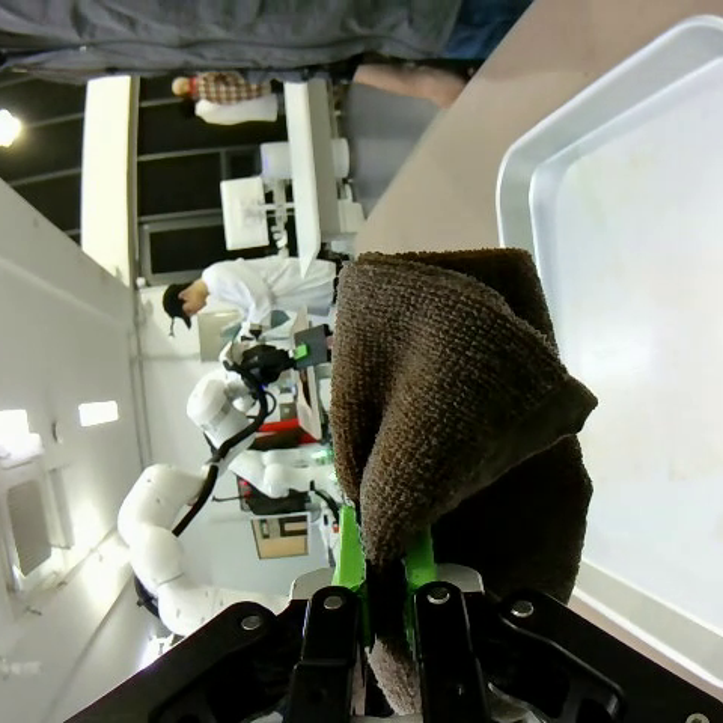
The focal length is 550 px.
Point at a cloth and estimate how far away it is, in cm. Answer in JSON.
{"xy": [460, 410], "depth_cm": 12.3}
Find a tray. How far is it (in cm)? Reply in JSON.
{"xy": [651, 196], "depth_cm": 29.9}
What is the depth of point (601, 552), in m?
0.389
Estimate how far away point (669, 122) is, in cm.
26.7
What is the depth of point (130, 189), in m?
5.812
